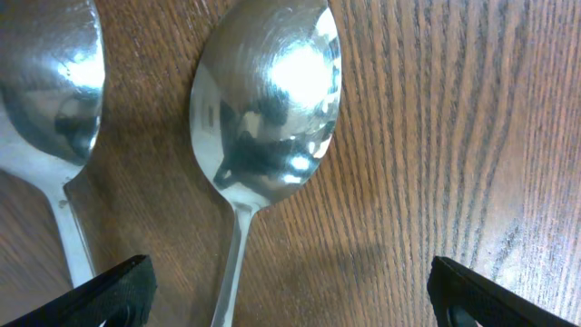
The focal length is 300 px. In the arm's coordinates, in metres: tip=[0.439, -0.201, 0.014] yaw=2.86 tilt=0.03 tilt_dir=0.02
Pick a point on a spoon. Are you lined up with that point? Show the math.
Spoon: at (267, 87)
Going straight down, the gripper lands at: (289, 230)
Gap right in the image ≈ -0.006 m
Gap up in the image ≈ 0.056 m
Image right, in the arm's axes = (cos(yaw), sin(yaw)) = (cos(2.86), sin(2.86)) = (-0.961, 0.278)
Image up, in the arm's axes = (-sin(yaw), cos(yaw)) = (-0.278, -0.961)
Move = gap right · image right + gap up · image up = -0.006 · (-0.961, 0.278) + 0.056 · (-0.278, -0.961) = (-0.010, -0.055) m
New position = tip + move = (0.439, -0.201) + (-0.010, -0.055) = (0.429, -0.256) m
Length of the move = √((-0.010)² + (-0.055)²) = 0.056 m
Lined up (within 0.02 m)? 0.056 ≥ 0.02, so no
